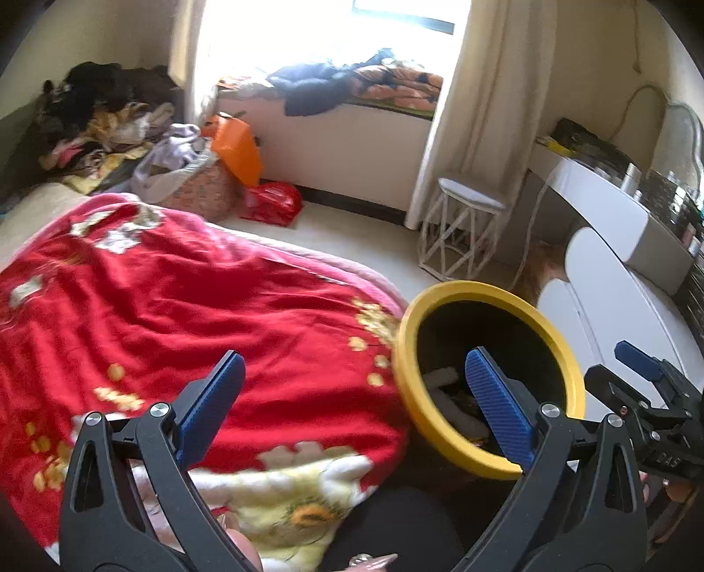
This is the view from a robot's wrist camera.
Tell me the distance from the camera to the spot at pixel x=503, y=307. Round it.
Around 14 in
Which is further off, the spot at pixel x=351, y=324 or the spot at pixel x=406, y=67?
The spot at pixel x=406, y=67
Estimate depth: the spot at pixel x=499, y=202. Round it.
Around 38 in
Am I right that the spot at pixel x=261, y=327 is closer to the camera than the spot at pixel x=452, y=157, or not?
Yes
The spot at pixel x=282, y=396 is how far from the camera? Round it.
Around 8 in
